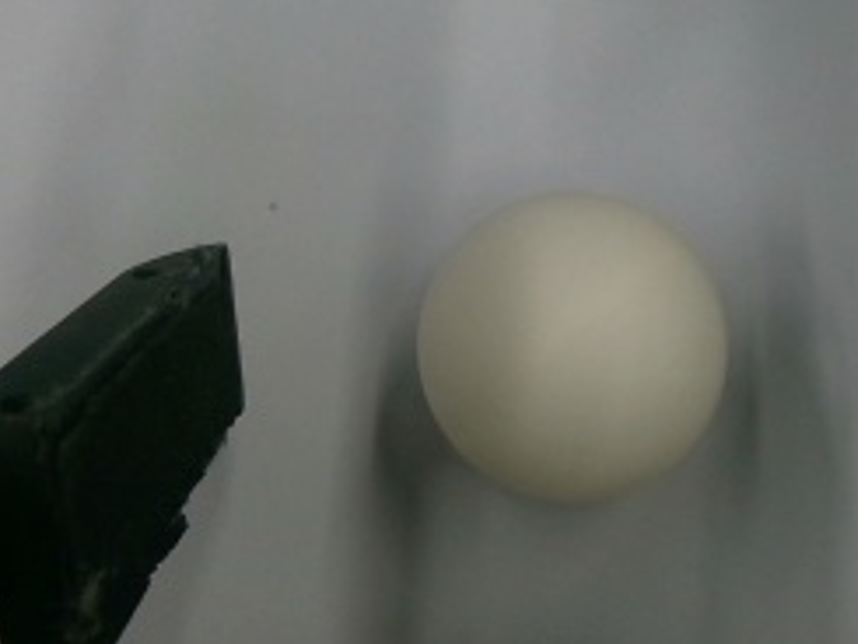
I'd like to know the width of the small white ball seen at [569, 344]. Tell me briefly.
Answer:
Around 39 millimetres across.
